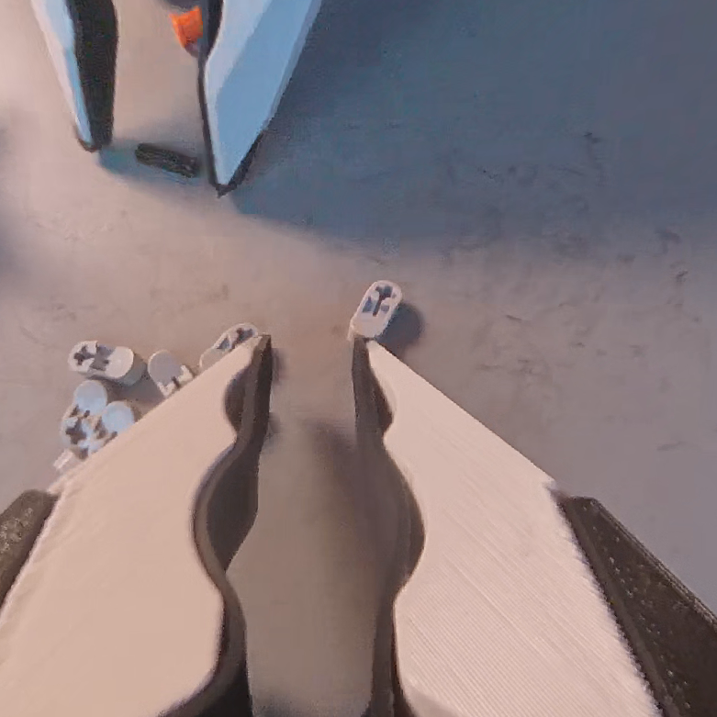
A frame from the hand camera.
- farther from camera (the small grey connector at x=381, y=308 vs pixel x=411, y=436): The small grey connector at x=381, y=308.
- farther from camera (pixel x=146, y=102 vs pixel x=633, y=707): Pixel x=146, y=102.
- farther from camera (pixel x=571, y=84 vs pixel x=296, y=390): Pixel x=571, y=84.
- depth reading for the grey table at x=682, y=217: 7.1 inches.
- distance between the small grey connector at x=381, y=308 and the grey table at x=682, y=217: 2.9 inches.
